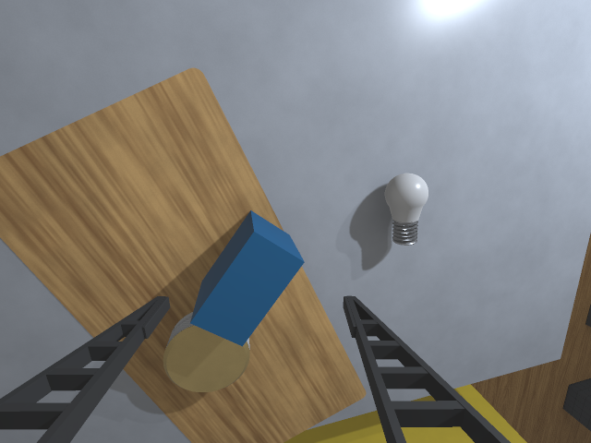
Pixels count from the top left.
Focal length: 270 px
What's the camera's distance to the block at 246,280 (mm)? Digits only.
215
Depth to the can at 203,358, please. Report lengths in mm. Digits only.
268
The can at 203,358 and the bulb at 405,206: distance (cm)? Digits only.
25.3
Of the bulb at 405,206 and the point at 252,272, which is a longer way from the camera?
bulb at 405,206
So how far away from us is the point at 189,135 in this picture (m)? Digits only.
0.243
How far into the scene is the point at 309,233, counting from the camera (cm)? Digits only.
29.3
